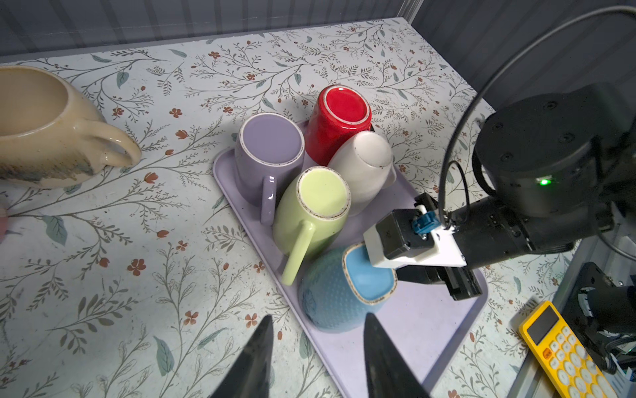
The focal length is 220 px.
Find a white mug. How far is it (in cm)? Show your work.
Position in the image: (363, 159)
Edges: (340, 147), (379, 191)
Size in pixels = sqrt((379 - 340)**2 + (191 - 147)**2) = 59 px
Real size ~ 7.0 cm
Distance = focal length * real size / size in pixels = 220 * 7.0 / 59 = 26.1 cm
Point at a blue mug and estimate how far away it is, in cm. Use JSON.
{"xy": [345, 289], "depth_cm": 19.7}
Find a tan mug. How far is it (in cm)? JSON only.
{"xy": [60, 143], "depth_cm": 20.6}
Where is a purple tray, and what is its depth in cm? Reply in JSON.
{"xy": [427, 322], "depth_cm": 30.1}
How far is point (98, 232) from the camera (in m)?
0.247
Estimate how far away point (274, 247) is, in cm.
28.9
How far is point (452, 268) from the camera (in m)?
0.209
